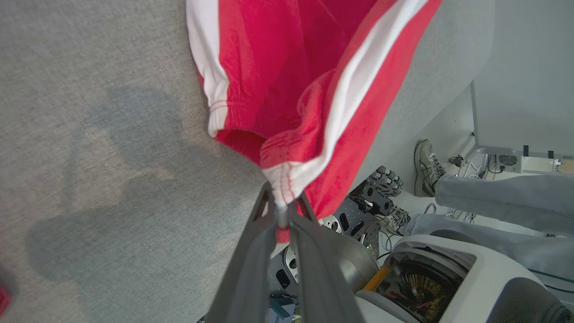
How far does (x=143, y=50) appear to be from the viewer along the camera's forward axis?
0.14m

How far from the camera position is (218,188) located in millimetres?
186

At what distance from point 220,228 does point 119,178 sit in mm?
88

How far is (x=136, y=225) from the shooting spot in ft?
0.50

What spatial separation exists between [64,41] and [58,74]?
0.02 metres

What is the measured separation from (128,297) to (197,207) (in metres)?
0.08

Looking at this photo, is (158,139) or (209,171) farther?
(209,171)

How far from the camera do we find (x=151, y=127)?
147mm

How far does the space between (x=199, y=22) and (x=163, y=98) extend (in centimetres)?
5.7

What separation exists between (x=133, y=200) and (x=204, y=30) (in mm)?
126

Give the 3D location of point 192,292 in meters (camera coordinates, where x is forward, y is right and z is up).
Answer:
(0.191, -0.084, -0.107)

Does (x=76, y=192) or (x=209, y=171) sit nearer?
(x=76, y=192)

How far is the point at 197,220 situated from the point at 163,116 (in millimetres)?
85

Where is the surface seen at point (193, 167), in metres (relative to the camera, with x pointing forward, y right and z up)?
(0.170, -0.072, 0.003)

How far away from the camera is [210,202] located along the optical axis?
0.18 m

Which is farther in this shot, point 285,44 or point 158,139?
point 285,44

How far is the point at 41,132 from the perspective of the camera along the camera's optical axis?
0.11 meters

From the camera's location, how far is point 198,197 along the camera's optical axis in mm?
177

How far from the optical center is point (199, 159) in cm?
17.1

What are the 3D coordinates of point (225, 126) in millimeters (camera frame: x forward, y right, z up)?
(163, -45, 34)

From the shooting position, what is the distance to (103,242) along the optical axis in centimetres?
14.0
